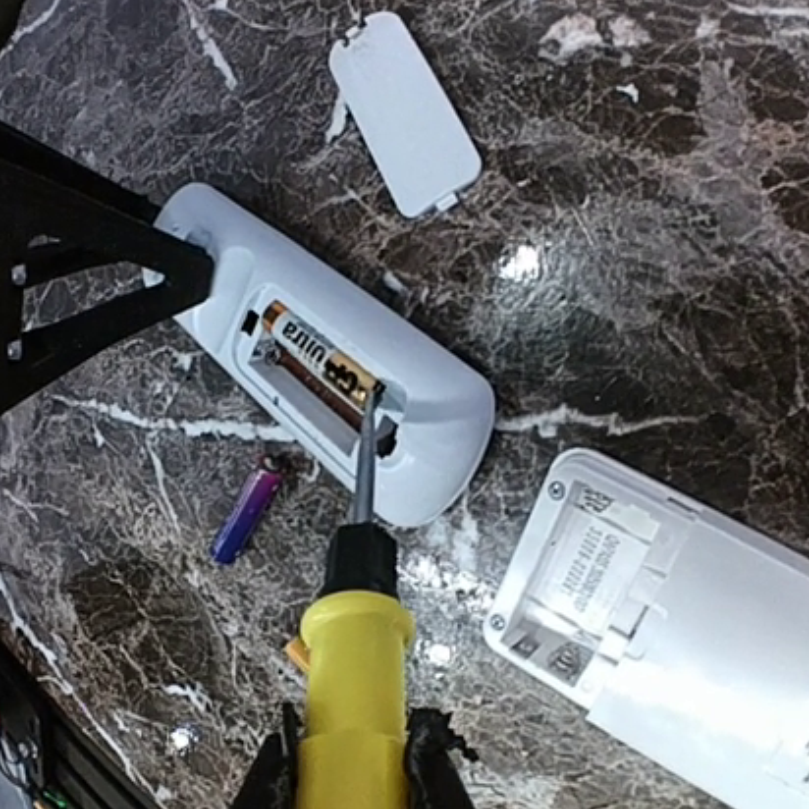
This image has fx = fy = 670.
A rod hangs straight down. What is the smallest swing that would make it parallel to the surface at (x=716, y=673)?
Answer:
87 deg
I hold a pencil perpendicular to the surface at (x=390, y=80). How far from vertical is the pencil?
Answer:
10 deg
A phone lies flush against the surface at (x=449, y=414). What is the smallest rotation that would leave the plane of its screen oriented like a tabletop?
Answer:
35 deg
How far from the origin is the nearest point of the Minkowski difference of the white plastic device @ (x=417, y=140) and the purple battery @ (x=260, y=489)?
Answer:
3 inches
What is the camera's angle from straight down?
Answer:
33 deg
